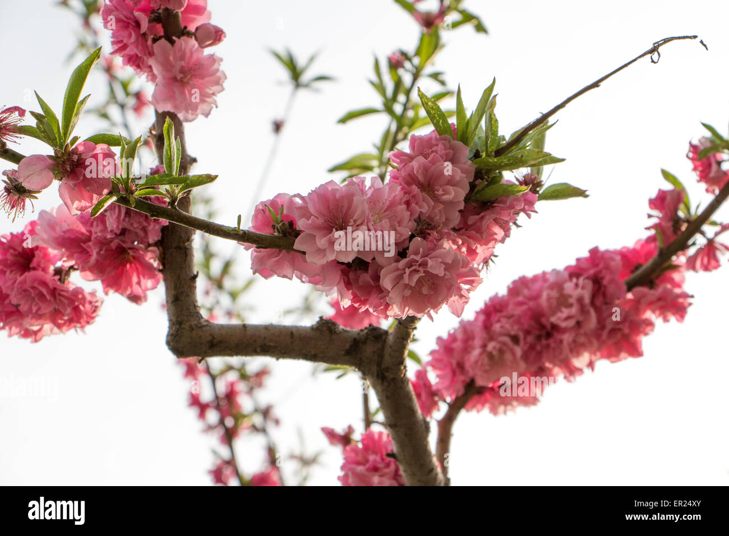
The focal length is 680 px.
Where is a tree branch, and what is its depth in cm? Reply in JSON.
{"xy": [582, 92], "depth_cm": 37.7}
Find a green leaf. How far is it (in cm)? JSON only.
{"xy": [75, 92], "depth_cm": 37.6}
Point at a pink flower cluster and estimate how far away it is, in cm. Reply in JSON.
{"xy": [394, 232], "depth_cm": 37.5}
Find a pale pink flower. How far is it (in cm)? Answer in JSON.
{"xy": [72, 174], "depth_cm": 37.1}
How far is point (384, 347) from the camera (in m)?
0.52
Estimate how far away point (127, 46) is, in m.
0.53
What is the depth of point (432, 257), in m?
0.38
